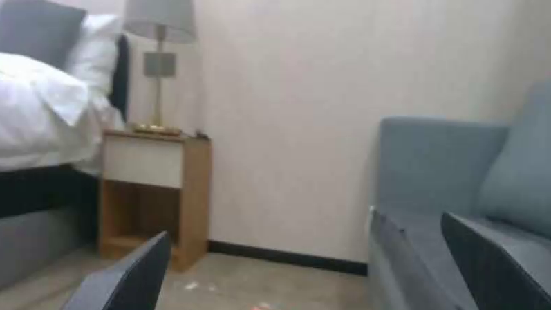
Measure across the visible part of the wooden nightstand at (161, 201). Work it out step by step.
True span ≈ 48.5 cm
Edges: (100, 197), (209, 205)
Span in the image = √((209 - 100)² + (205 - 197)²) = 109 px
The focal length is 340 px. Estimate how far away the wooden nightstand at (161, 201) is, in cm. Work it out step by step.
Depth = focal length · true span / span in the image = 340 · 48.5 / 109 = 151.3 cm
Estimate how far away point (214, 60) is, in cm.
172.3
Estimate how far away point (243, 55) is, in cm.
169.5
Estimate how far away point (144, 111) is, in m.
1.797
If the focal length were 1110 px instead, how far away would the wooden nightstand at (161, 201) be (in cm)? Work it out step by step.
Depth = focal length · true span / span in the image = 1110 · 48.5 / 109 = 493.9 cm
